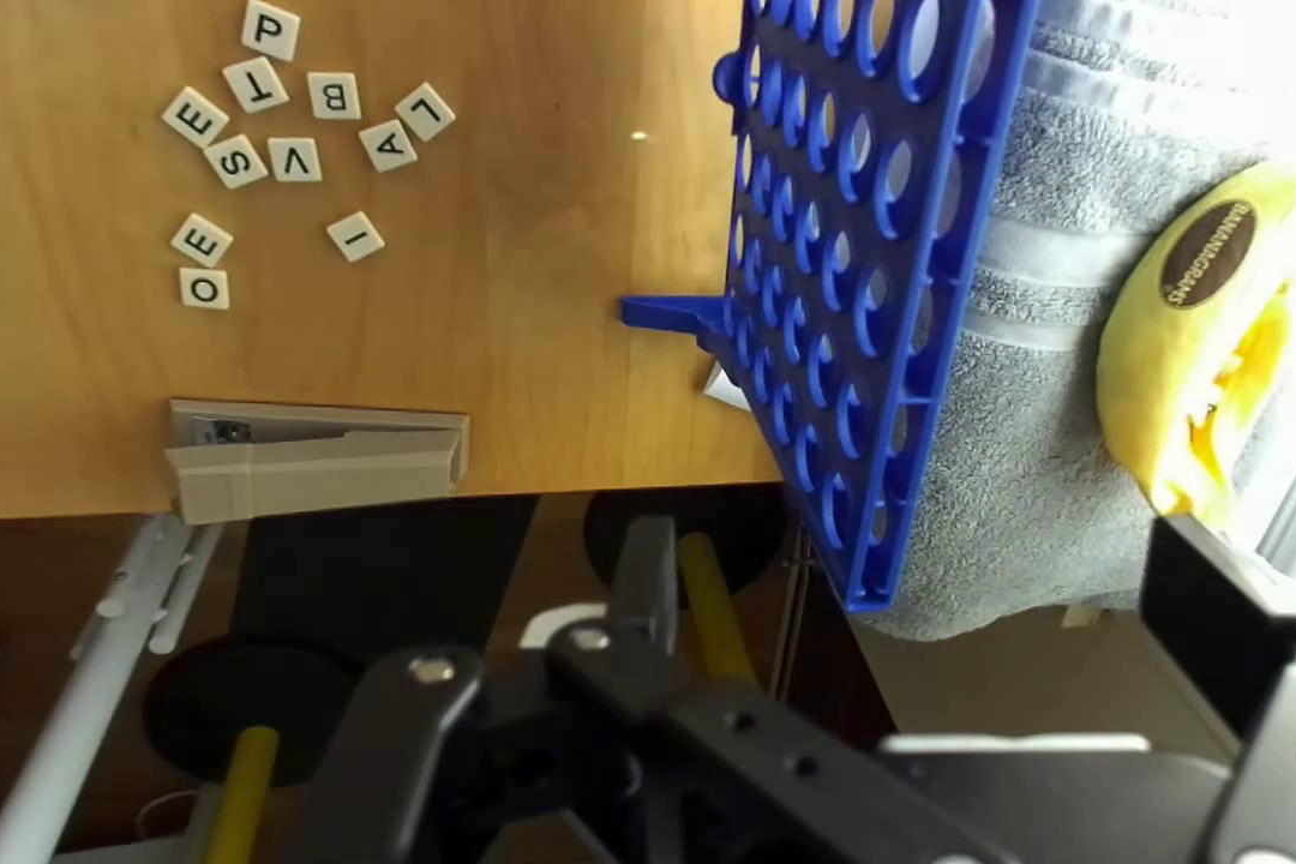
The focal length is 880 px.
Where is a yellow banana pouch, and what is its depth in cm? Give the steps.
Pixel: (1195, 334)
Opposite edges: (1140, 487), (1263, 162)
Span in pixels = sqrt((1263 - 1140)**2 + (487 - 162)**2) = 347 px
Actual span ~ 16.3 cm
Distance from the camera = focal length * actual span / span in pixels = 880 * 16.3 / 347 = 41.3 cm
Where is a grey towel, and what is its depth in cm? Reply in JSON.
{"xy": [1143, 124], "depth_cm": 37.9}
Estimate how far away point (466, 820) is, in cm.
10.8
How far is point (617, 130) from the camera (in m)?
0.422
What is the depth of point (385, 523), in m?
1.352
